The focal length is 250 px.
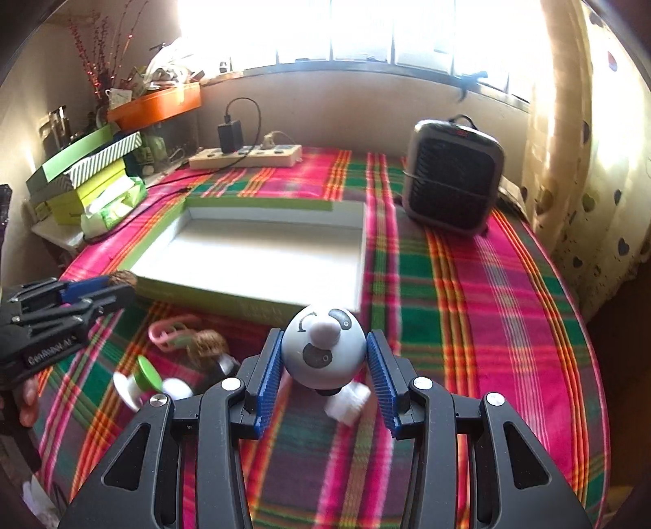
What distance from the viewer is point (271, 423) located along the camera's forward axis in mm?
142

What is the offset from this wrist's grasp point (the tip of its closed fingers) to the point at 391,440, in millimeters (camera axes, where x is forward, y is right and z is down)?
(3, 43, 72)

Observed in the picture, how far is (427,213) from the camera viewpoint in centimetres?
28.3

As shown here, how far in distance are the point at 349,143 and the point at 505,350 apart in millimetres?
537

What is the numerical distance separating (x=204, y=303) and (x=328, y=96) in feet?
1.75

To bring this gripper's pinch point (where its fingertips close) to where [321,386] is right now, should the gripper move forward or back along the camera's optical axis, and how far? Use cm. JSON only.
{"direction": "back", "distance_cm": 2.3}

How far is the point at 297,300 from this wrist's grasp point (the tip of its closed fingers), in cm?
9.0

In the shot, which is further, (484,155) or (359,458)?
(484,155)

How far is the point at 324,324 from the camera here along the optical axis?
0.10m

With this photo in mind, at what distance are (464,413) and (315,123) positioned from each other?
62.4cm

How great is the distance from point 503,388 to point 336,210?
0.24 metres

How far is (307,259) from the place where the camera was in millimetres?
252

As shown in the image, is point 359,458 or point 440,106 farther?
point 440,106

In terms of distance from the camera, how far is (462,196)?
246 mm

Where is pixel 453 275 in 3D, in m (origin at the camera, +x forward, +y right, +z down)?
(0.237, 0.136, 0.002)

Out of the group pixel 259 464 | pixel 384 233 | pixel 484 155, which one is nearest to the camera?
pixel 259 464

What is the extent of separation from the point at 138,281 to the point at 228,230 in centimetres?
12.9

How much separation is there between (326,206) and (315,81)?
0.42 meters

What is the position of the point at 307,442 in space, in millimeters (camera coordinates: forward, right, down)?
(133, -10, 108)

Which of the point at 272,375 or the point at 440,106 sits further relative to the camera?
the point at 440,106

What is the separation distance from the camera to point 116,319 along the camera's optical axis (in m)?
0.19

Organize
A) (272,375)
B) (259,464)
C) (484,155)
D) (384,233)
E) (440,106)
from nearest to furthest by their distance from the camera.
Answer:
(272,375) → (259,464) → (484,155) → (384,233) → (440,106)

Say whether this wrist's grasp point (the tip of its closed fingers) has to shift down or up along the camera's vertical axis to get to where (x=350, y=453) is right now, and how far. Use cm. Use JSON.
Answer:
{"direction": "down", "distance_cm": 7.7}

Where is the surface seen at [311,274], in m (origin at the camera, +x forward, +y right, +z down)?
(0.237, -0.011, 0.002)

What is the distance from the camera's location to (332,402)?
134 millimetres

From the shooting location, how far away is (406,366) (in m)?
0.09

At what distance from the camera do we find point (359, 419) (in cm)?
14.4
